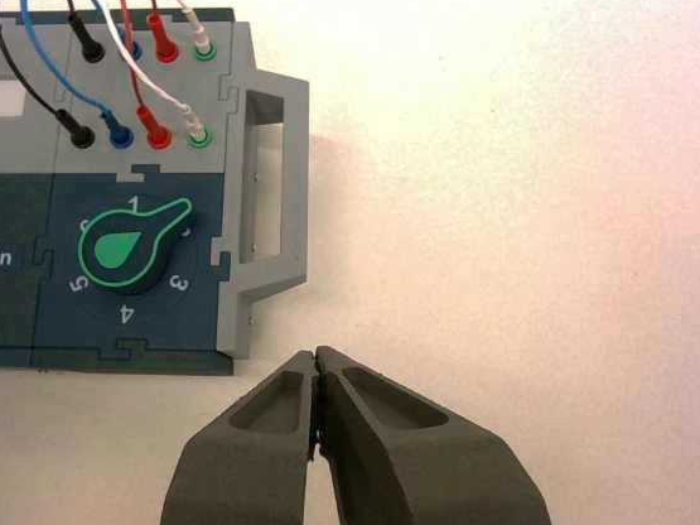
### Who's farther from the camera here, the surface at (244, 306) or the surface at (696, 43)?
The surface at (696, 43)

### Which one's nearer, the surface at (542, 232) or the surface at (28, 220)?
The surface at (28, 220)

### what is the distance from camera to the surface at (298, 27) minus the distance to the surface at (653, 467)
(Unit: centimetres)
6.3 centimeters

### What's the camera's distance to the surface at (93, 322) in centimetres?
27.0 centimeters

